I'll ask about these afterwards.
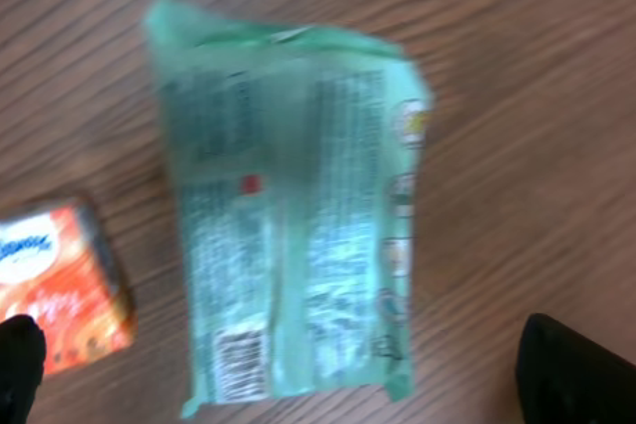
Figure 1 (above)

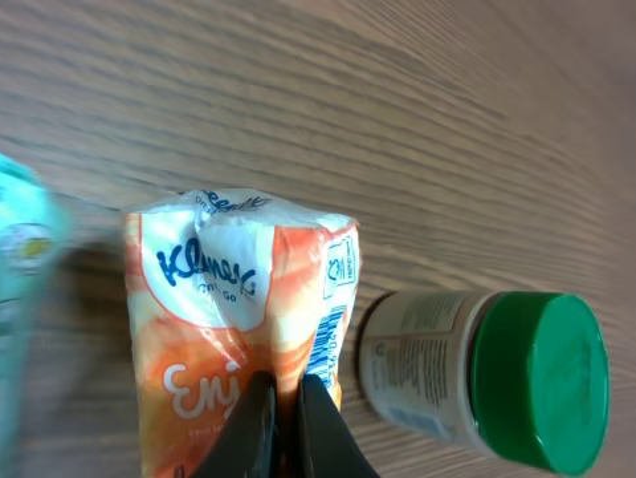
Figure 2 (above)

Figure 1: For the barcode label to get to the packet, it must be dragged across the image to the left.
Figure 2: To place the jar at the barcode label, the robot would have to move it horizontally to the left in the image.
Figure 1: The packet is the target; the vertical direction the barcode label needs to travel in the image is up.
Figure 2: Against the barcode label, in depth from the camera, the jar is farther.
